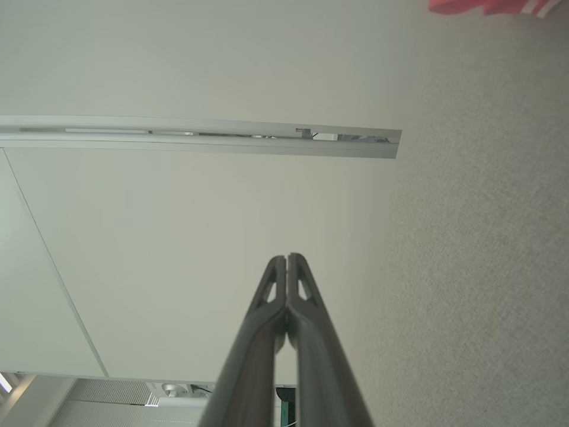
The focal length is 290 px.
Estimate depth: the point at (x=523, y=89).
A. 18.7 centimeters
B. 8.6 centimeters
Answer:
A.
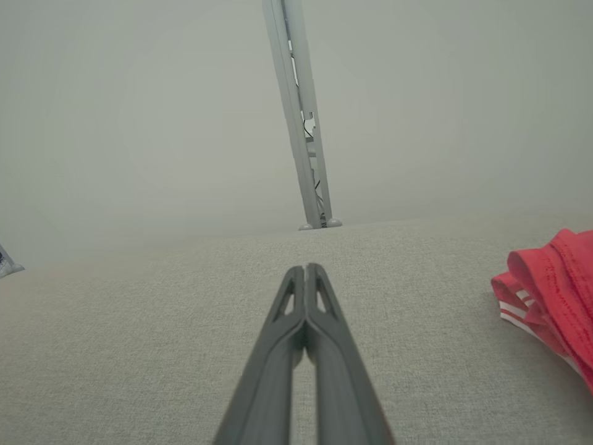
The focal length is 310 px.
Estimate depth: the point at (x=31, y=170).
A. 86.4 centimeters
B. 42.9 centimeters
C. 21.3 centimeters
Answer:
A.
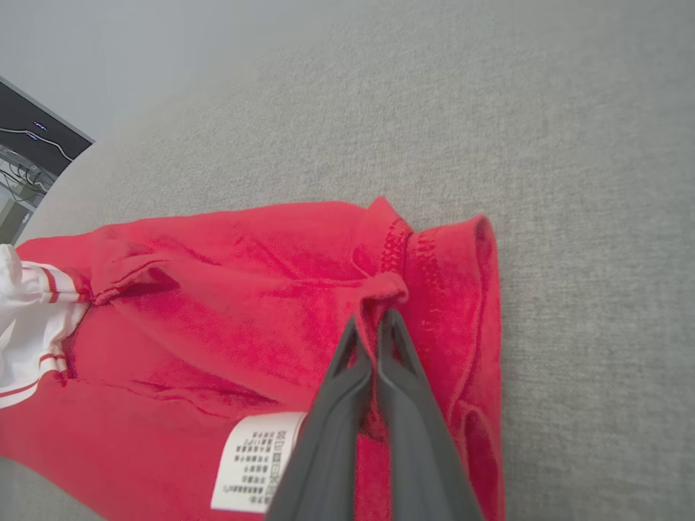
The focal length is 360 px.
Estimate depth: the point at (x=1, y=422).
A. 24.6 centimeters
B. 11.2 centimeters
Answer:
A.
